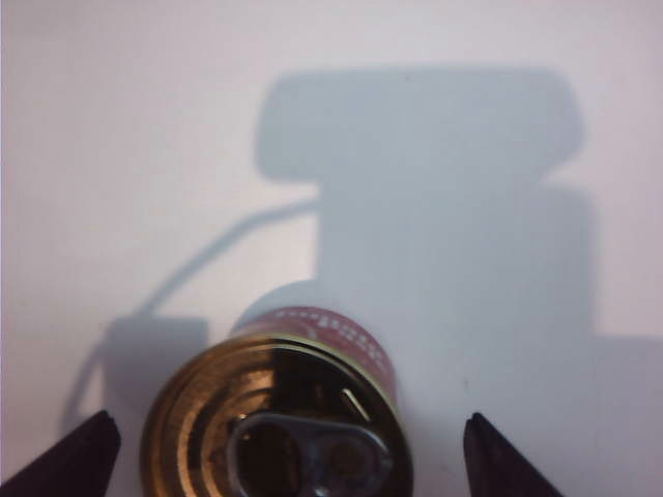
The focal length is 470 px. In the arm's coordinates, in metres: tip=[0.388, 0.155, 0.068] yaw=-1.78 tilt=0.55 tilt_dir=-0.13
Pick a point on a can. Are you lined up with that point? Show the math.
Can: pixel (284, 409)
Where the gripper would land: (293, 430)
Error right in the picture: about -0.002 m
Error up in the picture: about 0.005 m
Picture right, in the arm's axes = (cos(yaw), sin(yaw)) = (cos(-1.78), sin(-1.78)) = (-0.208, -0.978)
Picture up, in the arm's axes = (-sin(yaw), cos(yaw)) = (0.978, -0.208)
Move = error right * picture right + error up * picture up = -0.002 * (-0.208, -0.978) + 0.005 * (0.978, -0.208) = (0.005, 0.001) m
Goal = tip + move = (0.388, 0.155) + (0.005, 0.001) = (0.393, 0.156) m
Distance to move = sqrt(0.005^2 + 0.001^2) = 0.005 m
Lined up (within 0.02 m)? 0.005 < 0.02, so yes
